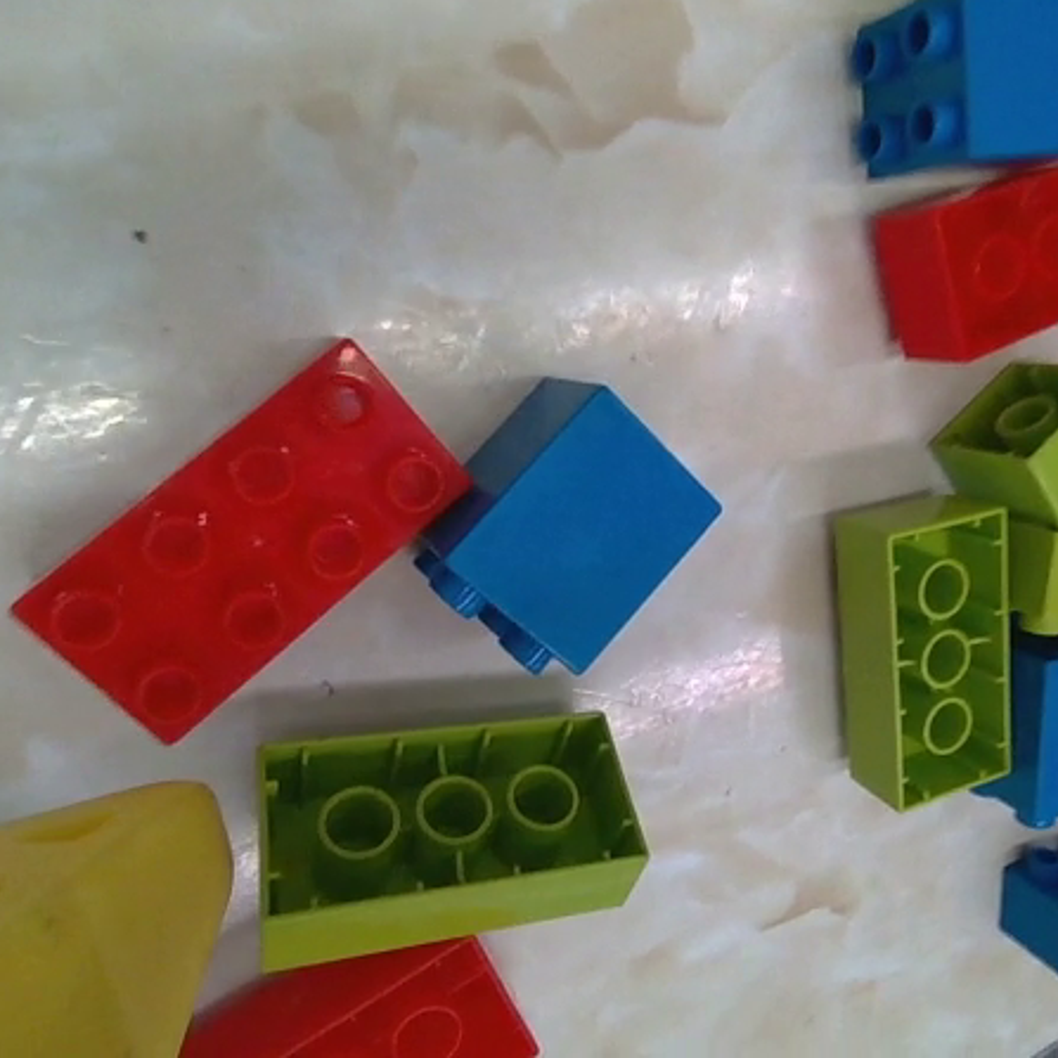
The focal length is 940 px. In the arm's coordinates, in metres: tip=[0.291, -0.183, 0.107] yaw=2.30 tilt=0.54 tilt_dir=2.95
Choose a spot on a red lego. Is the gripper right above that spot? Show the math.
Red lego: at (202, 583)
Spot straight below the gripper: (448, 613)
Gap right in the image ≈ -0.043 m
Gap up in the image ≈ 0.014 m
Image right, in the arm's axes = (cos(yaw), sin(yaw)) = (cos(2.30), sin(2.30)) = (-0.666, 0.746)
Image up, in the arm's axes = (-sin(yaw), cos(yaw)) = (-0.746, -0.666)
Move = gap right × image right + gap up × image up = -0.043 × (-0.666, 0.746) + 0.014 × (-0.746, -0.666) = (0.018, -0.041) m
Target = tip + move = (0.291, -0.183) + (0.018, -0.041) = (0.309, -0.224) m
Length of the move = √(0.018² + (-0.041)²) = 0.045 m
Lined up (within 0.02 m)? 0.045 ≥ 0.02, so no
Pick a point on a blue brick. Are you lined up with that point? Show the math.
Blue brick: at (995, 69)
Spot straight below the gripper: (448, 613)
Gap right in the image ≈ 0.094 m
Gap up in the image ≈ 0.102 m
Image right, in the arm's axes = (cos(yaw), sin(yaw)) = (cos(2.30), sin(2.30)) = (-0.666, 0.746)
Image up, in the arm's axes = (-sin(yaw), cos(yaw)) = (-0.746, -0.666)
Move = gap right × image right + gap up × image up = 0.094 × (-0.666, 0.746) + 0.102 × (-0.746, -0.666) = (-0.139, 0.002) m
Target = tip + move = (0.291, -0.183) + (-0.139, 0.002) = (0.152, -0.181) m
Length of the move = √((-0.139)² + 0.002²) = 0.139 m
Lined up (within 0.02 m)? 0.139 ≥ 0.02, so no
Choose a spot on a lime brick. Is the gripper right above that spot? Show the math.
Lime brick: at (921, 562)
Spot straight below the gripper: (448, 613)
Gap right in the image ≈ 0.097 m
Gap up in the image ≈ 0.006 m
Image right, in the arm's axes = (cos(yaw), sin(yaw)) = (cos(2.30), sin(2.30)) = (-0.666, 0.746)
Image up, in the arm's axes = (-sin(yaw), cos(yaw)) = (-0.746, -0.666)
Move = gap right × image right + gap up × image up = 0.097 × (-0.666, 0.746) + 0.006 × (-0.746, -0.666) = (-0.069, 0.068) m
Target = tip + move = (0.291, -0.183) + (-0.069, 0.068) = (0.222, -0.115) m
Length of the move = √((-0.069)² + 0.068²) = 0.097 m
Lined up (within 0.02 m)? 0.097 ≥ 0.02, so no
